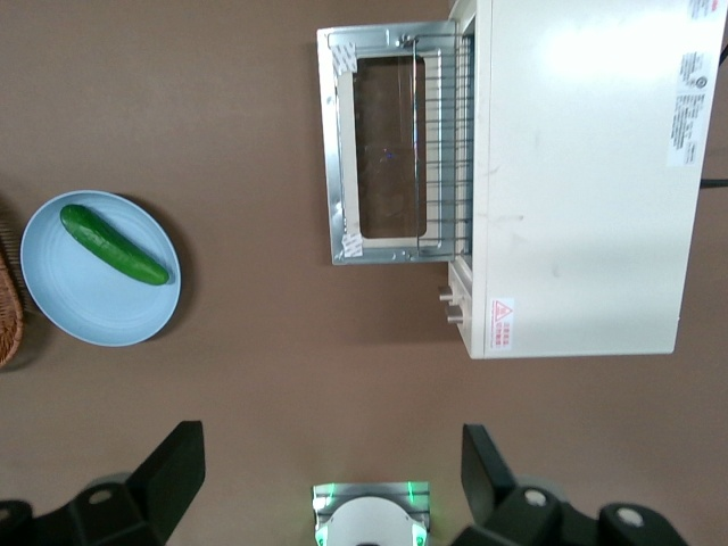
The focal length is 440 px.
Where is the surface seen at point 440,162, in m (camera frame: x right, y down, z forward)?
(0.090, -0.141, 0.553)

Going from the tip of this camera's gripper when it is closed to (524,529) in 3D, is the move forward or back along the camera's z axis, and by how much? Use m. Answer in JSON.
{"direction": "back", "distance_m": 0.071}

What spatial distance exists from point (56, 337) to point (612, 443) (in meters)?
0.889

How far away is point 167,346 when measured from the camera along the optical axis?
0.669 m

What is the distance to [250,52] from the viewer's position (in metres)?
0.559

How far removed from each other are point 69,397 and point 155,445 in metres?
0.154

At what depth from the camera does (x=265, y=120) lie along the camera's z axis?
581 mm

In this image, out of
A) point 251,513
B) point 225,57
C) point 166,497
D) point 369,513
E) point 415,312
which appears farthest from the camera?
point 251,513

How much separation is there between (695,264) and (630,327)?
0.944 ft

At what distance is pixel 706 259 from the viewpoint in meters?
0.609

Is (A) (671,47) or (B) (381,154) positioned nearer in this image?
(A) (671,47)

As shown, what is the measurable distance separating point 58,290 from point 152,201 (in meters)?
0.199

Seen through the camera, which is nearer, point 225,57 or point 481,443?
point 481,443

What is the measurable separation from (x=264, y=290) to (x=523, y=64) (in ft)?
1.458

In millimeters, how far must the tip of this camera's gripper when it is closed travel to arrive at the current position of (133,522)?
82

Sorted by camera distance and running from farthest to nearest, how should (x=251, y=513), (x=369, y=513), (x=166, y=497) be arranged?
1. (x=251, y=513)
2. (x=369, y=513)
3. (x=166, y=497)

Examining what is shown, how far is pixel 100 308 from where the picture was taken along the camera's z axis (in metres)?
0.646

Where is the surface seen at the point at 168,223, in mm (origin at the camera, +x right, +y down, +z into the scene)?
(-283, -71, 618)

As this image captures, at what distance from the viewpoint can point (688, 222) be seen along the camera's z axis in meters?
0.393

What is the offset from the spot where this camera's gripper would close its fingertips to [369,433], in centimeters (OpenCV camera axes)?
(1.0, 20.4, 54.7)

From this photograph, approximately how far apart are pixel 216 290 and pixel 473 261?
399 mm

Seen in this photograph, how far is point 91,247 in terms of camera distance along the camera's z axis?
1.931ft

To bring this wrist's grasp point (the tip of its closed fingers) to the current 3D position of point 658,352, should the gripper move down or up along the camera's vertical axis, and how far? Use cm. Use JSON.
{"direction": "down", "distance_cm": 2.4}

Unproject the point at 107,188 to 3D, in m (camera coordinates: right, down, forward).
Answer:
(-0.365, -0.119, 0.606)

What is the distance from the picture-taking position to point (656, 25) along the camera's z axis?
35.3 cm

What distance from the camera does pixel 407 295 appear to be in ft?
2.106
